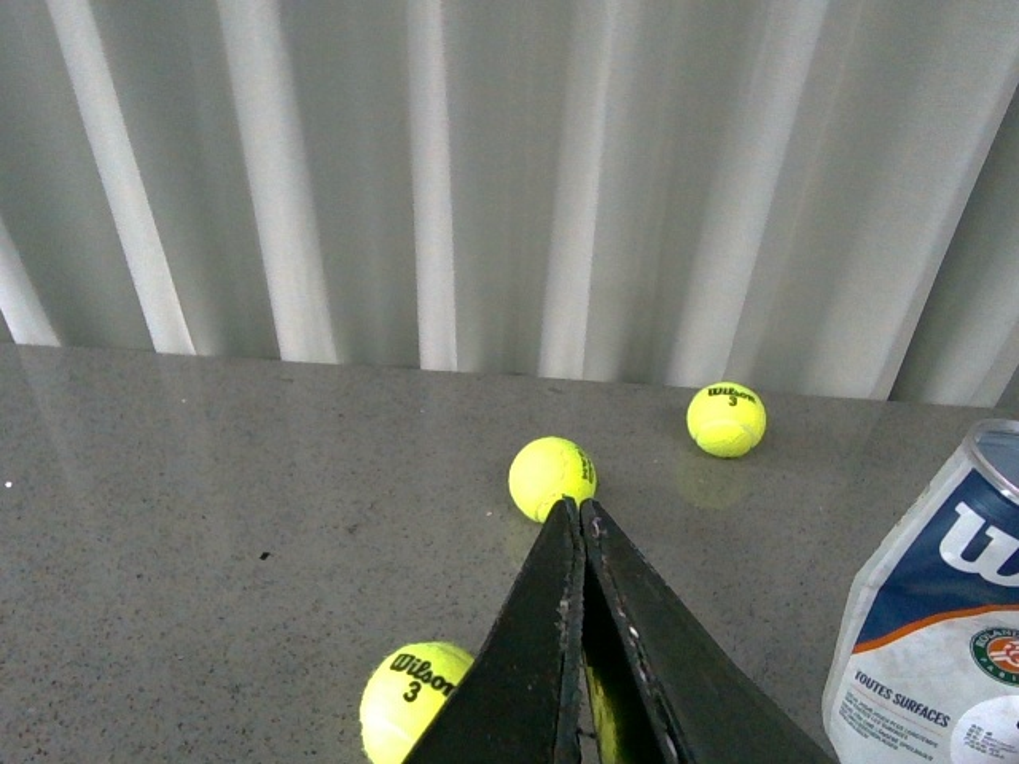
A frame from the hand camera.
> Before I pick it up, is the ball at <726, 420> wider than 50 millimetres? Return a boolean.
true
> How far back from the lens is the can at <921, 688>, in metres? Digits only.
0.288
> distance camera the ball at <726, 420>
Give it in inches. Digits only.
21.8
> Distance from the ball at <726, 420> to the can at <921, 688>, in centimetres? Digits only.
28.7
